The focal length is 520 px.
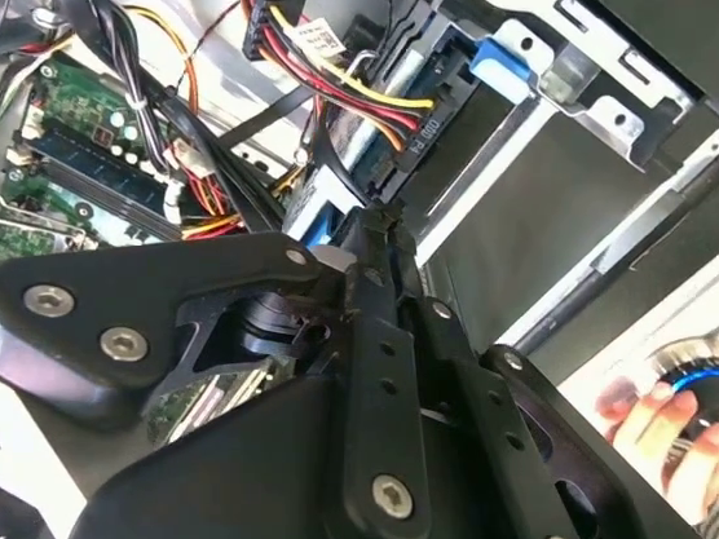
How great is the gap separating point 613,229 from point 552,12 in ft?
0.220

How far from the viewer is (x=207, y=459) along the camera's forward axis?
0.206ft

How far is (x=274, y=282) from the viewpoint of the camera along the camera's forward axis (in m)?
0.102

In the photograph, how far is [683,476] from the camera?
37.3 cm

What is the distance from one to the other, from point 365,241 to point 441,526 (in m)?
0.079

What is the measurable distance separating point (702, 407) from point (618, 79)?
0.323 metres

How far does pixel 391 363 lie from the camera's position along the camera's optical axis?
0.284 ft

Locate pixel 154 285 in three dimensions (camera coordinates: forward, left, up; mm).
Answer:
(82, 33, -3)

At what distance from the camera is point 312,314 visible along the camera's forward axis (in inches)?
4.32

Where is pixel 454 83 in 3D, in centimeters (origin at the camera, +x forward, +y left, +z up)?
(14.8, -2.7, 5.3)

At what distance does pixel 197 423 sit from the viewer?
316 millimetres

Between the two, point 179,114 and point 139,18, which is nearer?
point 179,114

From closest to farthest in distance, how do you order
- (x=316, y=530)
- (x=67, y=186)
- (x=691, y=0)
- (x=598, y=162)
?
(x=316, y=530), (x=691, y=0), (x=598, y=162), (x=67, y=186)

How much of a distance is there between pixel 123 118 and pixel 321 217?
0.173 metres

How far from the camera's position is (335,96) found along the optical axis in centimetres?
15.6

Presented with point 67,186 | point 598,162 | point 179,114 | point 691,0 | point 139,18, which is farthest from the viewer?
point 67,186

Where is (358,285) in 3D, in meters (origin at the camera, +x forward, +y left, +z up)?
(0.114, 0.000, -0.003)

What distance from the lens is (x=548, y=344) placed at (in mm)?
171

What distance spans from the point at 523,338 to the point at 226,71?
0.222 meters

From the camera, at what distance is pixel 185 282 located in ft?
0.284

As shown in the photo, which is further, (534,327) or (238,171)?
(238,171)

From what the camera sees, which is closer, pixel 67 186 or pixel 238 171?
pixel 238 171

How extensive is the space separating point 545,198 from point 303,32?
0.137 metres
